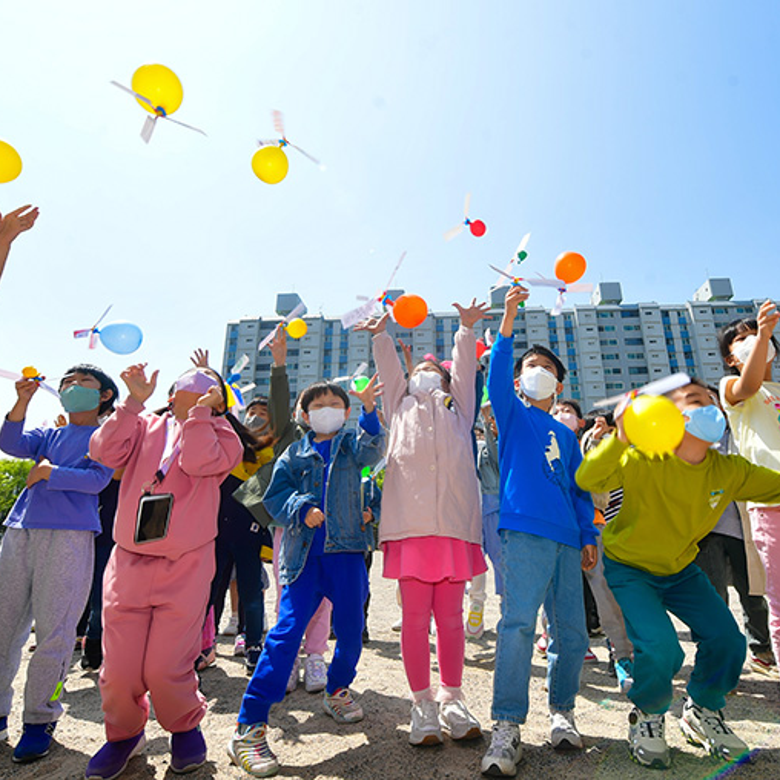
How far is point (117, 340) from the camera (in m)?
4.340
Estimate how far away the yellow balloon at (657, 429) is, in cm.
249.0
